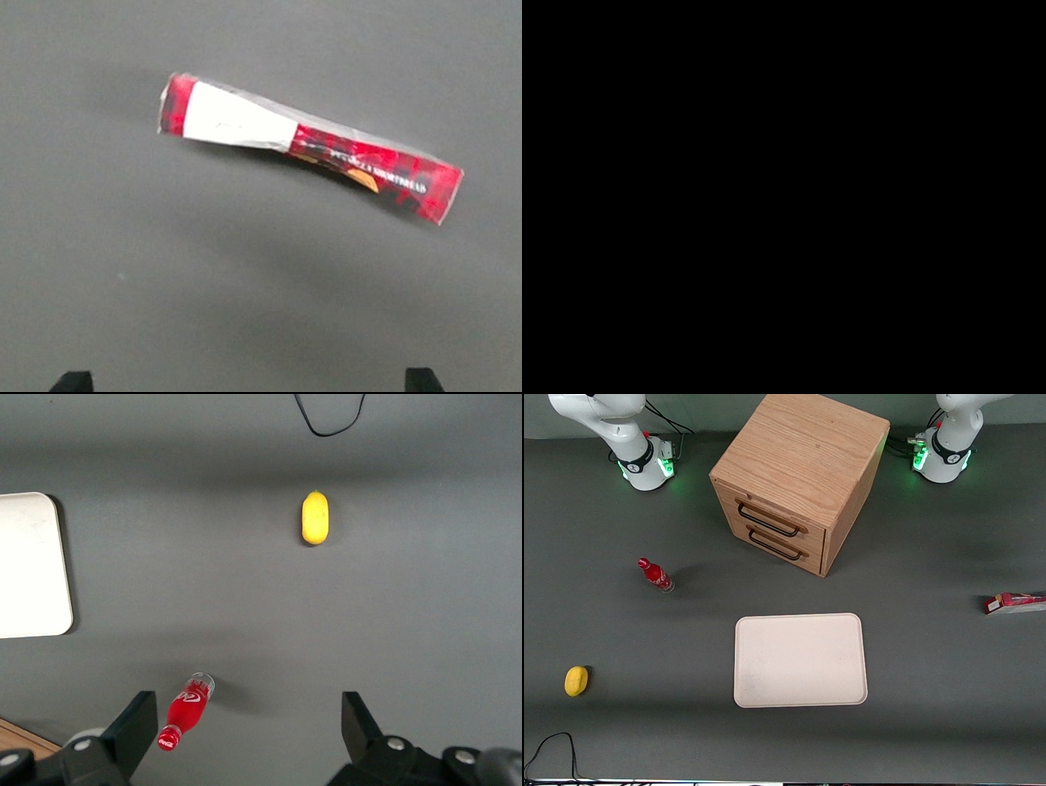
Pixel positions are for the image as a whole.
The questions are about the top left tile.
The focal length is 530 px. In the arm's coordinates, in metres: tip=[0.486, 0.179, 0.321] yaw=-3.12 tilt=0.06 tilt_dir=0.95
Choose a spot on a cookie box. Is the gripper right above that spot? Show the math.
Cookie box: pixel (308, 147)
Spot straight below the gripper: (281, 187)
Error right in the picture: about 0.023 m
Error up in the picture: about 0.049 m
Picture right, in the arm's axes = (cos(yaw), sin(yaw)) = (cos(-3.12), sin(-3.12)) = (-1.000, -0.022)
Picture up, in the arm's axes = (-sin(yaw), cos(yaw)) = (0.022, -1.000)
Move = error right * picture right + error up * picture up = 0.023 * (-1.000, -0.022) + 0.049 * (0.022, -1.000) = (-0.022, -0.050) m
Target = tip + move = (0.486, 0.179) + (-0.022, -0.050) = (0.464, 0.129) m
Length of the move = sqrt((-0.022)^2 + (-0.050)^2) = 0.055 m
Lined up (within 0.02 m)? 0.055 >= 0.02, so no
